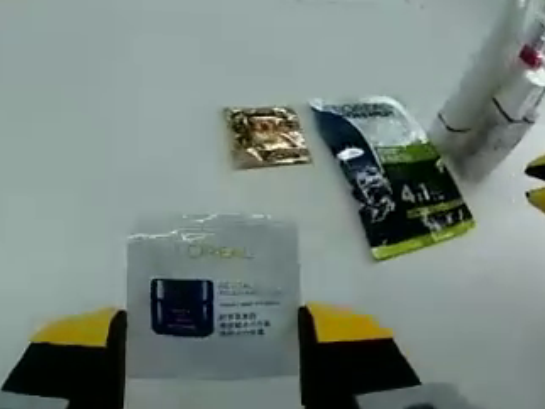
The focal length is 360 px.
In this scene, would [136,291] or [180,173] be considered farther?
[180,173]

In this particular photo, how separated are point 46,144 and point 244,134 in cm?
16.1

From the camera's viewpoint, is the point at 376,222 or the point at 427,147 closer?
the point at 376,222

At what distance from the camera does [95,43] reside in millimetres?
311

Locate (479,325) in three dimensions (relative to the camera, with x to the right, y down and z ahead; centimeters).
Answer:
(16.7, 10.1, 23.8)

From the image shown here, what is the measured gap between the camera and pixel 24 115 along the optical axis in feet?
0.800

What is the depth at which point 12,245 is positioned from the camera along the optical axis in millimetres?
191

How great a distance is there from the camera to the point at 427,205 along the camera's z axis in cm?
28.3

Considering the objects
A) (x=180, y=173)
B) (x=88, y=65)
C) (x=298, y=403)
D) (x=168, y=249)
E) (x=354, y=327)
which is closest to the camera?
(x=354, y=327)

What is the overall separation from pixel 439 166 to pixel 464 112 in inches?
2.20

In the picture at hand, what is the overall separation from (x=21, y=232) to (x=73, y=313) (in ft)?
0.229

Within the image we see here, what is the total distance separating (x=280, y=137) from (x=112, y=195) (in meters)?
0.141

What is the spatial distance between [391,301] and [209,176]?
160 millimetres

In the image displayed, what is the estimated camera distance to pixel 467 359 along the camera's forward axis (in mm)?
222

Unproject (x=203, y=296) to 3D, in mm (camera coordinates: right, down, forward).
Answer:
(-21, 31, 114)

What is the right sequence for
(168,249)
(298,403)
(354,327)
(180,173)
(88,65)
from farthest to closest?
1. (88,65)
2. (180,173)
3. (298,403)
4. (168,249)
5. (354,327)

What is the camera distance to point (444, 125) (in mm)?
303

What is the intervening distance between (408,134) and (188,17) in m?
0.276

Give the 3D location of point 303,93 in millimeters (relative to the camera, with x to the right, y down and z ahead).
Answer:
(32, -104, 328)

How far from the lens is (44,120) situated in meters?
0.247

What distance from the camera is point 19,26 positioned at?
11.98 inches

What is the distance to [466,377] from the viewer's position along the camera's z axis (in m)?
0.214

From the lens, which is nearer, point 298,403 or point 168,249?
point 168,249
